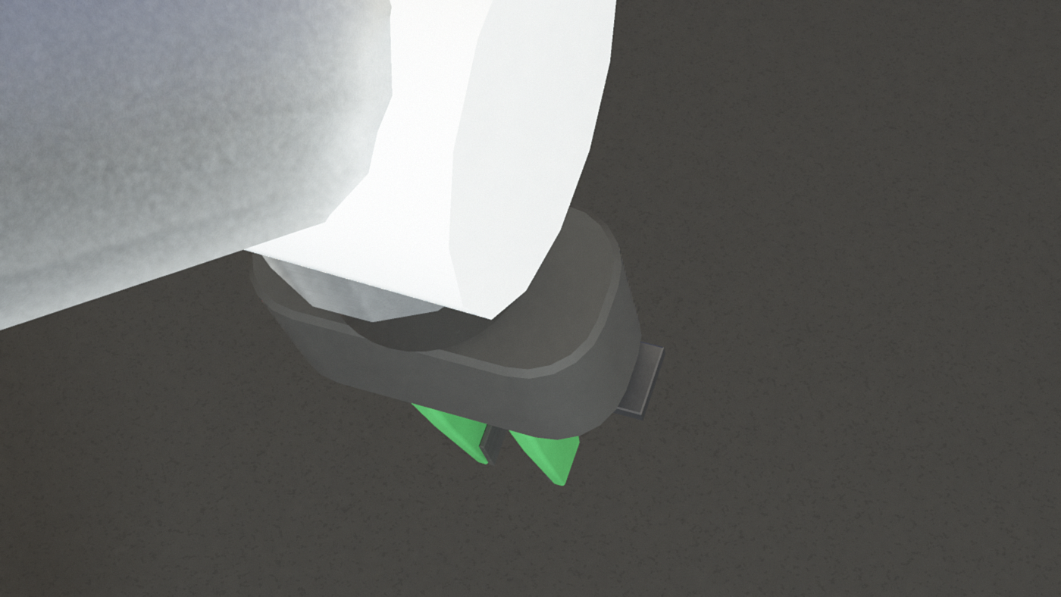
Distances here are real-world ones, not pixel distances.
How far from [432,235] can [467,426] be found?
27.4cm

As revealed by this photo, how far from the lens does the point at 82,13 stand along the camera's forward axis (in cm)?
23.8

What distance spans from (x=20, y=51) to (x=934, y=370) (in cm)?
74.4

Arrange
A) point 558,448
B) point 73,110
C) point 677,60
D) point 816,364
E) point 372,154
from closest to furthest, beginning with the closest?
1. point 73,110
2. point 372,154
3. point 558,448
4. point 816,364
5. point 677,60

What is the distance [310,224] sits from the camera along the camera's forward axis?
35.1 centimetres

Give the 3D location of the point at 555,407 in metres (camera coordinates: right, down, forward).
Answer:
(0.007, 0.032, 0.501)

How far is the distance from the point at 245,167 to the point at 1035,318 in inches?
28.41

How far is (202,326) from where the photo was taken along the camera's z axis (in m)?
0.94

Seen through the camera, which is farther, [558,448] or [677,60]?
[677,60]

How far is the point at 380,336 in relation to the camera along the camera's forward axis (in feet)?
1.57

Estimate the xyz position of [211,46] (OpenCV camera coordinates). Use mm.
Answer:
(-51, -40, 271)

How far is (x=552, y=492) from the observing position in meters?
0.85

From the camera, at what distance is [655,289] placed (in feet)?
3.13

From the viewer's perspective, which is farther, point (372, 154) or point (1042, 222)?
point (1042, 222)

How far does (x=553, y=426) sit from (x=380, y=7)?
20.8 cm

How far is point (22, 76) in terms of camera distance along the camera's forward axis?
0.732ft

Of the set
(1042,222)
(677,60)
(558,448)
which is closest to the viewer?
(558,448)

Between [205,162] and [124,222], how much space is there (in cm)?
2.2

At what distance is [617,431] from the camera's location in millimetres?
880

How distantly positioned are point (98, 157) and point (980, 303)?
2.515 ft

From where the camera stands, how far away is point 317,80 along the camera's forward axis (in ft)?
1.01

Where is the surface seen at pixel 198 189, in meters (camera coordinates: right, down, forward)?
(-0.054, -0.018, 0.277)

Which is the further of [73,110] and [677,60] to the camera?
[677,60]
